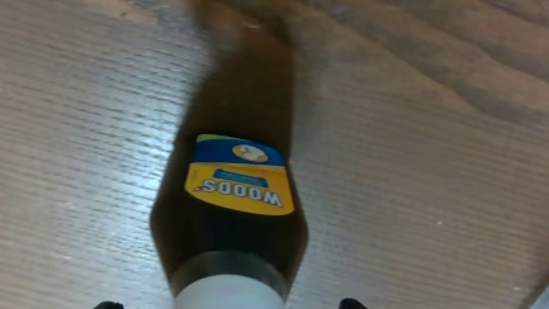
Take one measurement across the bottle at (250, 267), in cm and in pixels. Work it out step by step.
Real size ≈ 3.8 cm
Edge pixels: (164, 267), (297, 267)
Size in pixels = 297 − 164 = 133 px
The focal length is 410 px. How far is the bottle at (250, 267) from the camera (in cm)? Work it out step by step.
Depth = focal length × real size ÷ size in pixels = 410 × 3.8 ÷ 133 = 11.7 cm
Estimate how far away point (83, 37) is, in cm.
16.6
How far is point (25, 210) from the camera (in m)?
0.20
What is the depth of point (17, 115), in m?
0.18
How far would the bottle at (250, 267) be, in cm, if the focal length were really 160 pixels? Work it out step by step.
Depth = focal length × real size ÷ size in pixels = 160 × 3.8 ÷ 133 = 4.6 cm
